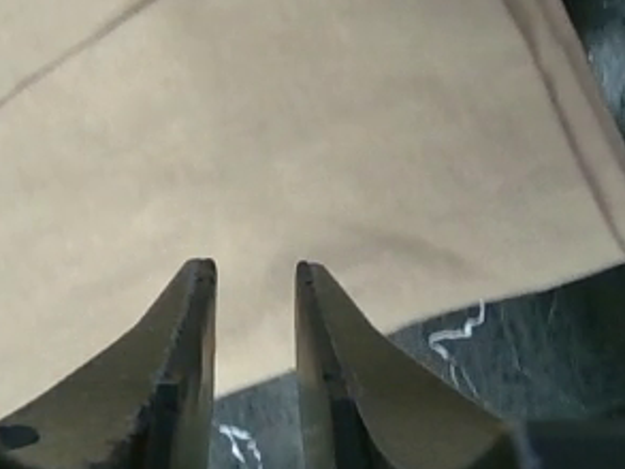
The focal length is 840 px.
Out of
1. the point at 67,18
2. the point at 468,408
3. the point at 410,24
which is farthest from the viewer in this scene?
the point at 67,18

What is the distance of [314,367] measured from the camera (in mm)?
98

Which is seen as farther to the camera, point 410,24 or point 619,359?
point 619,359

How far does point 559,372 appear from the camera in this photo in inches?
8.70

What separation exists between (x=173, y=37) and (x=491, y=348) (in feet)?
0.378

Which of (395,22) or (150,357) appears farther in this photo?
(395,22)

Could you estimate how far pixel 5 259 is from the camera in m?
0.248

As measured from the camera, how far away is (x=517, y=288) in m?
0.213

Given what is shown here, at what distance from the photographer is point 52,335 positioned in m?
0.254

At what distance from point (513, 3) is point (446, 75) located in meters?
0.022

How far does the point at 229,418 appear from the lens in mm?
250

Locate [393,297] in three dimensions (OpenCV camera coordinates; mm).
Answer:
(21, 16, 223)

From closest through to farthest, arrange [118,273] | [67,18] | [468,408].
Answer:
[468,408]
[67,18]
[118,273]

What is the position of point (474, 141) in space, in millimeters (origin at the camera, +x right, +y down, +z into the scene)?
(39, -22, 202)

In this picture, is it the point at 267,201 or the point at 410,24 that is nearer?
the point at 410,24

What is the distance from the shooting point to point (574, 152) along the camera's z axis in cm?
19.6

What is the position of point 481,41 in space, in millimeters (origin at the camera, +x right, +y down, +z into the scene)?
(38, -44, 191)

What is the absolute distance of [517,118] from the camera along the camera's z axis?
7.73 inches

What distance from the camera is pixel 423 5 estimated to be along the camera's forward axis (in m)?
0.192

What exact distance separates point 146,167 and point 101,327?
0.054m

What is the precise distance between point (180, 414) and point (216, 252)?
0.148m

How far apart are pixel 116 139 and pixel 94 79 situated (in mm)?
17
